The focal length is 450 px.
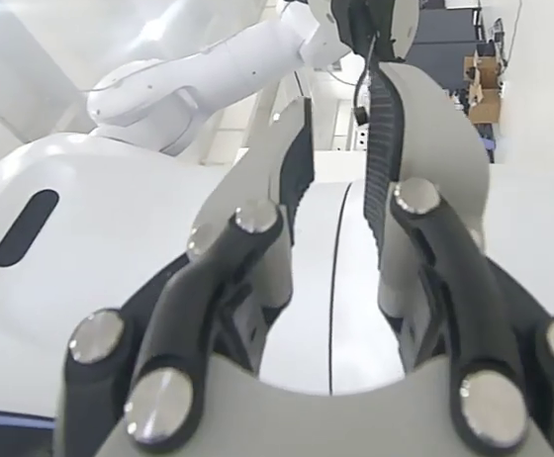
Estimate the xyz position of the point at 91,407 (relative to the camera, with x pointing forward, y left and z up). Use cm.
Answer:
(7.7, 2.5, -2.3)

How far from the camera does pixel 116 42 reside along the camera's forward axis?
5.52 metres

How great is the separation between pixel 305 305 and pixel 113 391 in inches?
10.77

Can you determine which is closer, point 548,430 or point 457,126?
point 548,430

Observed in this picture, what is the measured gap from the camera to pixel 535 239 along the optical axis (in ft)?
1.04

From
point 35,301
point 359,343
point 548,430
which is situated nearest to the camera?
point 548,430

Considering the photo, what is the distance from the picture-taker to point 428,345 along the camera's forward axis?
0.261ft

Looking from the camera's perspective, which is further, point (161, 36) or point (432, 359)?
point (161, 36)

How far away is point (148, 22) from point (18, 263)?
6.39 m

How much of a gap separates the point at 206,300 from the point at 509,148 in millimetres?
4534

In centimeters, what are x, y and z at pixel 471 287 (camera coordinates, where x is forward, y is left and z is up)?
(7.5, -3.2, -0.9)

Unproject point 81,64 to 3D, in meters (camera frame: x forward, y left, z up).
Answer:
(5.267, 2.336, 1.982)

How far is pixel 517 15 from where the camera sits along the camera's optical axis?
3.10 m

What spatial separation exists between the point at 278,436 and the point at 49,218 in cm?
41.7

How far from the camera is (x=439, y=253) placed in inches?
3.14

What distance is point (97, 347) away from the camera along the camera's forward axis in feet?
0.27

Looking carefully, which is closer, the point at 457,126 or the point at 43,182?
the point at 457,126

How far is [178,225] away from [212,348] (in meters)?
0.35

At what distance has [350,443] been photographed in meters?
0.07

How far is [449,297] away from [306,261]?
0.931 feet

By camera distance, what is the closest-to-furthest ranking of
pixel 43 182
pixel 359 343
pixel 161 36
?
1. pixel 359 343
2. pixel 43 182
3. pixel 161 36

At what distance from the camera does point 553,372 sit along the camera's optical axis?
6.8 cm

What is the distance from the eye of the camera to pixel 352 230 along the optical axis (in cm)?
35.6
